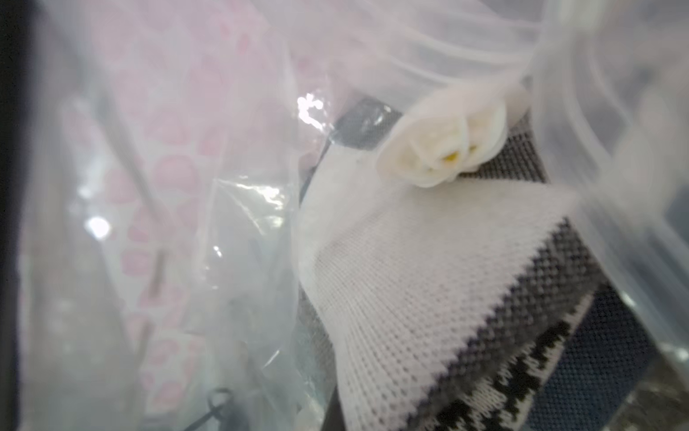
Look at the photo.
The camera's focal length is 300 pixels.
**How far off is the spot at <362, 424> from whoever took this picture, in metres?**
0.069 m

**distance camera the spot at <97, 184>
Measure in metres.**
0.501 m

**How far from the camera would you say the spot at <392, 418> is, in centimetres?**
6.7 cm

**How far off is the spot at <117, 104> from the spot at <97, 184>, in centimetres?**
12.3 cm

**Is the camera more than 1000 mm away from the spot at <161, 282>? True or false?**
False

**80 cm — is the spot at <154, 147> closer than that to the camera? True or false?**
True

